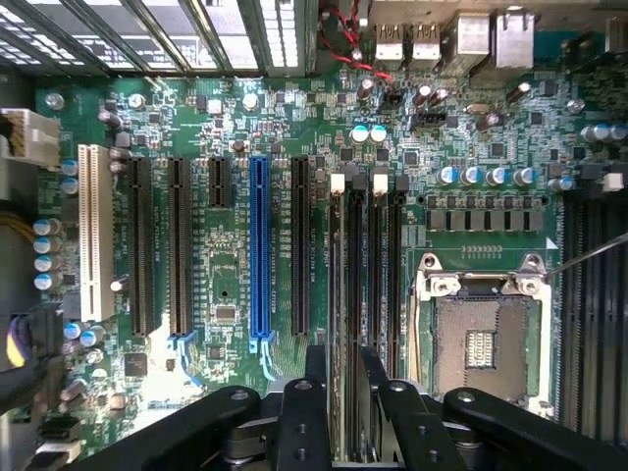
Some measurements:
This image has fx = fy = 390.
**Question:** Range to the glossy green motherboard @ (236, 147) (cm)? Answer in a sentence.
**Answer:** The range from the camera to the glossy green motherboard @ (236, 147) is 19.8 cm.

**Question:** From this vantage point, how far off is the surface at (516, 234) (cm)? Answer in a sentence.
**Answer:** The scene depth at the surface at (516, 234) is 20.4 cm.

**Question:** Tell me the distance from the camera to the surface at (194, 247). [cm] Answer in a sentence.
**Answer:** The estimated depth of the surface at (194, 247) from the camera is 20.1 cm.

